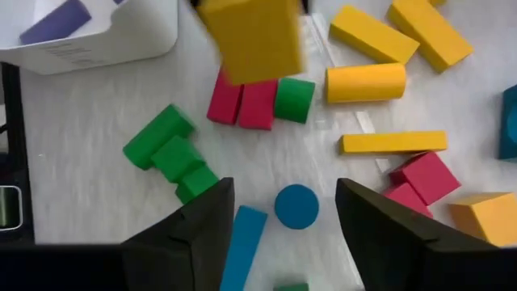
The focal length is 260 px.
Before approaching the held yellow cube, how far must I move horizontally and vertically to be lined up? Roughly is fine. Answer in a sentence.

The gripper is lined up with the held yellow cube once it moves 13 mm to the left and 59 mm up.

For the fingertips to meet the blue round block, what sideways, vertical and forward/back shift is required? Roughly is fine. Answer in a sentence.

Using the gripper's own axes, the move from the fingertips to the blue round block is 15 mm to the right, 42 mm down and 51 mm forward.

